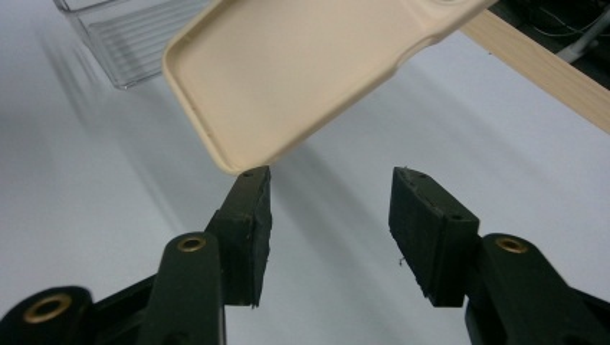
proximity winner the point at x=471, y=240 vs the point at x=210, y=137 - The point at x=471, y=240
the point at x=383, y=283 camera distance - 0.20 meters
closer: the point at x=272, y=153 or the point at x=396, y=331 - The point at x=272, y=153
